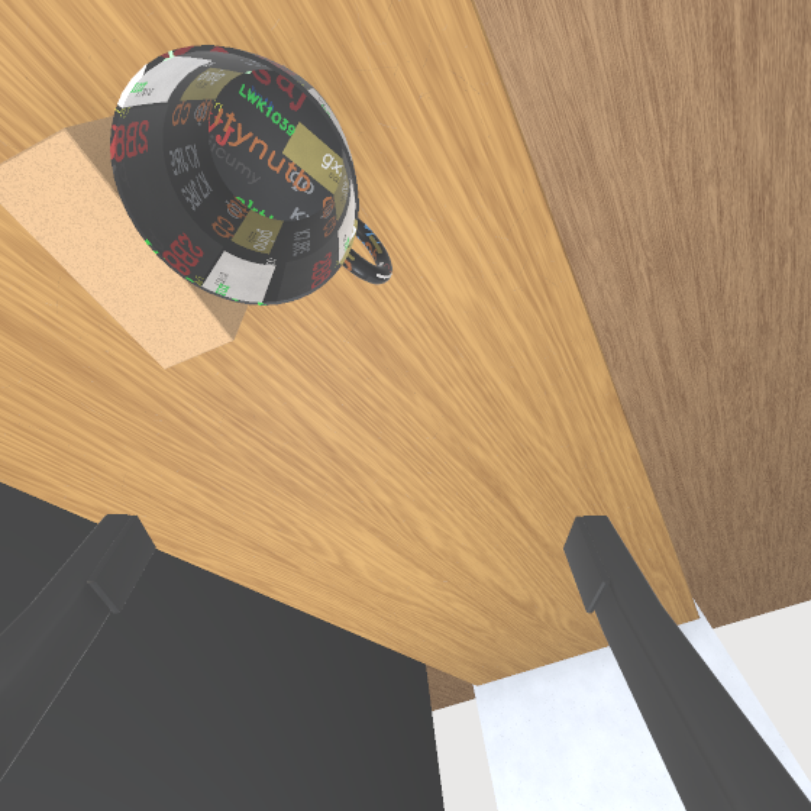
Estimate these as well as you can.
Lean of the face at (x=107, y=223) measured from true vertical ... 90°
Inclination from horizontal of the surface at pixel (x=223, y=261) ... 87°
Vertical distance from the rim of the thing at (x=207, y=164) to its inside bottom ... 11.1 cm
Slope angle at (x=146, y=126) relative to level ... 87°
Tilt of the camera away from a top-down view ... 41°
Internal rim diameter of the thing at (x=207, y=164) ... 9.5 cm
